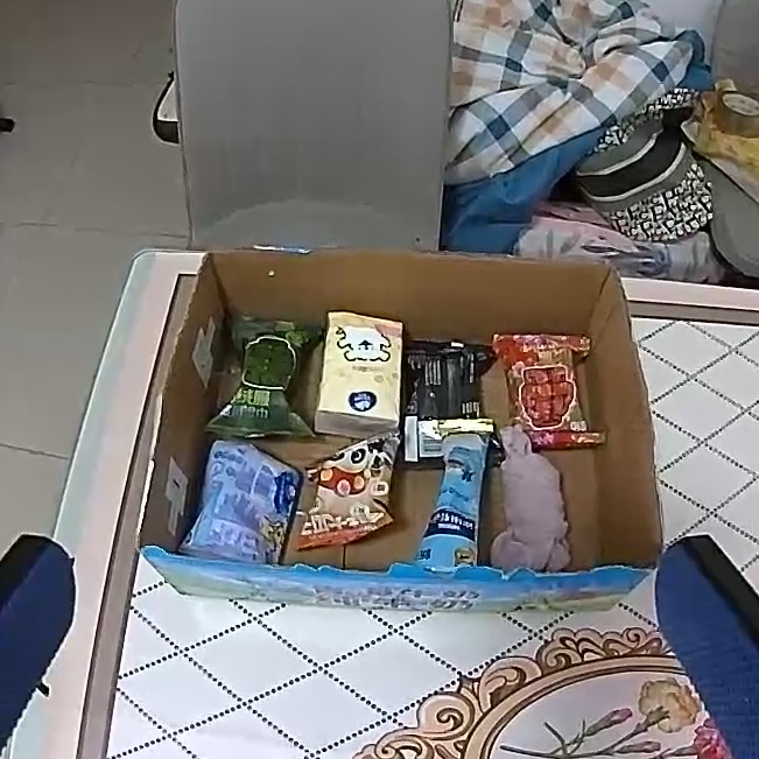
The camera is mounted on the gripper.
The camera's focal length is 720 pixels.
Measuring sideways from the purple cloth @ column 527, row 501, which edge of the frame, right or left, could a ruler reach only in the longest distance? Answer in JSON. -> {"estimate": "left"}
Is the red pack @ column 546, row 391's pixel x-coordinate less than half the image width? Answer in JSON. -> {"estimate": "no"}
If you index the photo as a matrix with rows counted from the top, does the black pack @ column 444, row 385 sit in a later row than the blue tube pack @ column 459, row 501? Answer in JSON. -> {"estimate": "no"}
